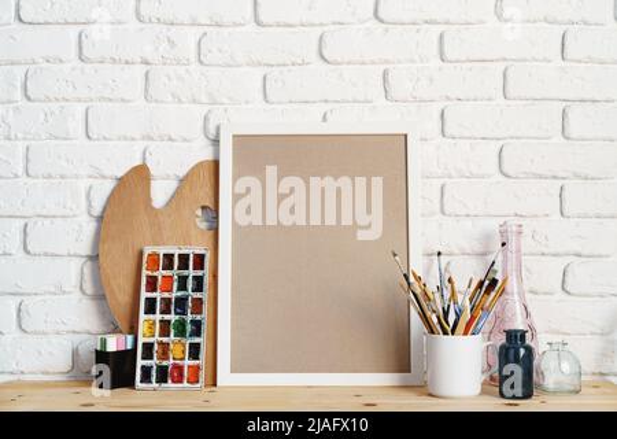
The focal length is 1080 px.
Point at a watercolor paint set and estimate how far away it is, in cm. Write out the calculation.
Position in the image: (172, 317)
Endpoints: (167, 387), (177, 247)
Size in the image = √((177 - 167)² + (387 - 247)²) = 140 px
True size ≈ 21.4 cm
Depth = focal length × true size / size in the image = 1080 × 21.4 / 140 = 165.1 cm
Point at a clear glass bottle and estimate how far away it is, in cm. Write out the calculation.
Position in the image: (510, 298)
Endpoints: (497, 384), (514, 224)
Size in the image = √((514 - 497)² + (384 - 224)²) = 161 px
True size ≈ 24.8 cm
Depth = focal length × true size / size in the image = 1080 × 24.8 / 161 = 166.4 cm
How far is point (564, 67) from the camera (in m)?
1.713
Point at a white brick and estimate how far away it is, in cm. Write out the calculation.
Position in the image: (502, 44)
Endpoints: (442, 44), (560, 43)
Size in the image = √((560 - 442)² + (44 - 43)²) = 118 px
True size ≈ 18.8 cm
Depth = focal length × true size / size in the image = 1080 × 18.8 / 118 = 172.1 cm
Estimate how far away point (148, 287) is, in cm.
166.0
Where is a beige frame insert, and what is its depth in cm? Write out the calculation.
Position in the image: (289, 269)
Endpoints: (311, 384), (325, 124)
Size in the image = √((325 - 311)² + (384 - 124)²) = 260 px
True size ≈ 40.4 cm
Depth = focal length × true size / size in the image = 1080 × 40.4 / 260 = 167.8 cm
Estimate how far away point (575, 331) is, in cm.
169.3
